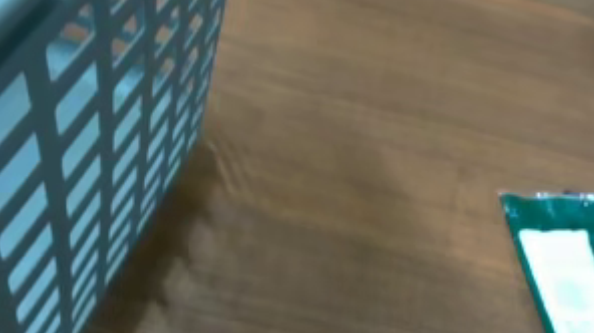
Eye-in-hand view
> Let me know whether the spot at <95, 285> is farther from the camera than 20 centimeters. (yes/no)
yes
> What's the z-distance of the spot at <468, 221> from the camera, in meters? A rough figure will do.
0.49 meters, roughly.
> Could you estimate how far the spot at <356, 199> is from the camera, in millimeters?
Approximately 484 millimeters.
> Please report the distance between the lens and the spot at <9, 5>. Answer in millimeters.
Roughly 152 millimeters from the viewpoint.
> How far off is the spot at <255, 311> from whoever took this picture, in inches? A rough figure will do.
It's roughly 16 inches from the lens.
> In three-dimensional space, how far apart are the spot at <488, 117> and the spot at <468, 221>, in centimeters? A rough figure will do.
Straight line: 12 centimeters.
